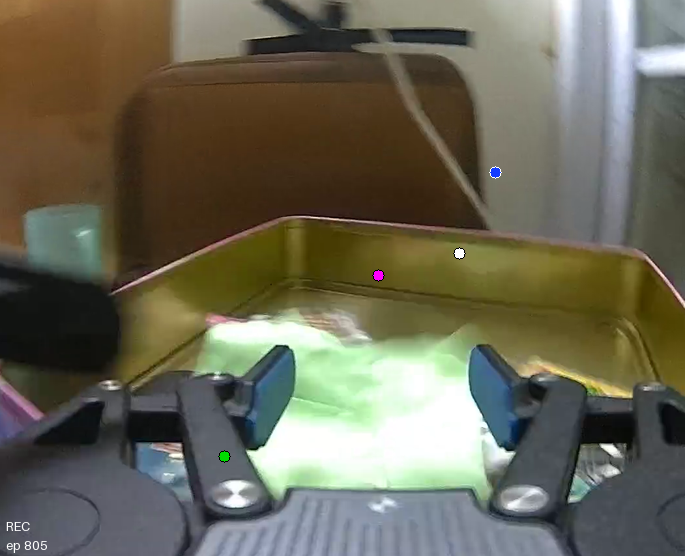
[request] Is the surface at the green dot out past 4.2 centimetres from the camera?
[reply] Yes
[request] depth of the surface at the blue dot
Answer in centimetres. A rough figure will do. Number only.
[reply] 51
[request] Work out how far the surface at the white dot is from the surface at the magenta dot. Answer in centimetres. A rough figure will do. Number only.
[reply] 7
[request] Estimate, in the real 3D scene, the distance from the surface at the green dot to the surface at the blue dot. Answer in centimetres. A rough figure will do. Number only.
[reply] 50
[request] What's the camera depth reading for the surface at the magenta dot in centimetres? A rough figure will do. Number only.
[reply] 42
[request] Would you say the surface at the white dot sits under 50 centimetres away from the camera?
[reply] Yes
